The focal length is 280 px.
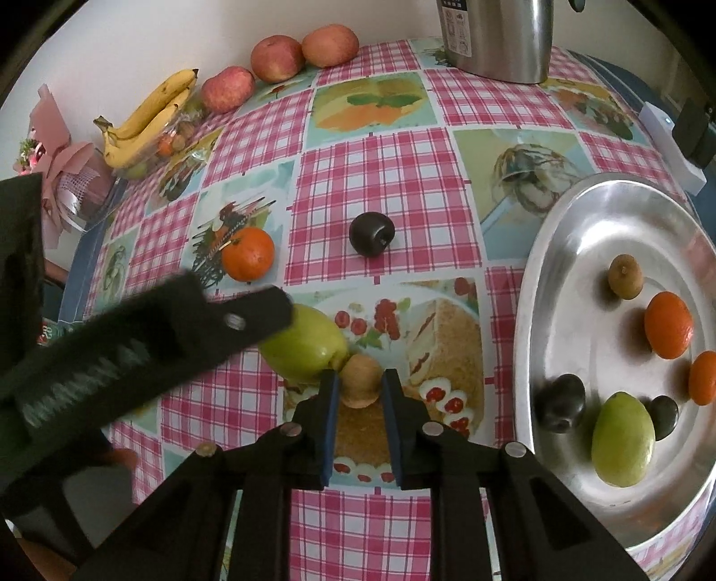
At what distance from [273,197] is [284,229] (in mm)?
38

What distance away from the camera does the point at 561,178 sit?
5.48 inches

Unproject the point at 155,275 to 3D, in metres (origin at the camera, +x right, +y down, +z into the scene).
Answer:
(-0.210, -0.033, 0.228)

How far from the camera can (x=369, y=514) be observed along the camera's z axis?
0.121 metres

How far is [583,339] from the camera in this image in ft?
0.372

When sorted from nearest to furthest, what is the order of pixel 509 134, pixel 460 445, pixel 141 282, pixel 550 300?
pixel 460 445, pixel 550 300, pixel 509 134, pixel 141 282

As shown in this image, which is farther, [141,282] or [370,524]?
[141,282]

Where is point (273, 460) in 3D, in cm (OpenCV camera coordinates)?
(-2.2, 4.0, 6.1)

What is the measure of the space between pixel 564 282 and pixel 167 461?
31.6 cm

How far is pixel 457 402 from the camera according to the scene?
0.128 m

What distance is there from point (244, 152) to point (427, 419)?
11.27 inches

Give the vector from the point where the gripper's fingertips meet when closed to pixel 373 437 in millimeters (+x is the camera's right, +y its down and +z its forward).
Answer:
(8, 33, 5)

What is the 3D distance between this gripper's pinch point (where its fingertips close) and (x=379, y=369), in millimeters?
12

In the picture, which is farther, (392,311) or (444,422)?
(392,311)

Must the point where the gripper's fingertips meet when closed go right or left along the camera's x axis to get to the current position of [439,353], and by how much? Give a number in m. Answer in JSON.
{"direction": "right", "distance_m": 0.042}

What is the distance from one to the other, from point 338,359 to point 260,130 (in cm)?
26.1

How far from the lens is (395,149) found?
182 mm

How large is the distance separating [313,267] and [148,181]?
37.9cm

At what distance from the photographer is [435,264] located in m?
0.151

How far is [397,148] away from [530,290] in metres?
0.146

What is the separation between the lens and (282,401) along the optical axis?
0.154 metres

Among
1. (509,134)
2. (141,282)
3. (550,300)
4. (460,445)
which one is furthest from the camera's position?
(141,282)

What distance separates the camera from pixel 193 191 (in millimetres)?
246

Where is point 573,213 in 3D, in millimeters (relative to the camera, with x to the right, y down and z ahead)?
(117, -51, 107)

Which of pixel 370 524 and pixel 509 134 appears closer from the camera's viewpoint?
pixel 370 524

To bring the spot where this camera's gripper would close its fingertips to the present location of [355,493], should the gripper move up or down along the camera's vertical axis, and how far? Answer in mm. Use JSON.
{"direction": "down", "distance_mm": 67}

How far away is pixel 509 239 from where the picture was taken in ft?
0.466
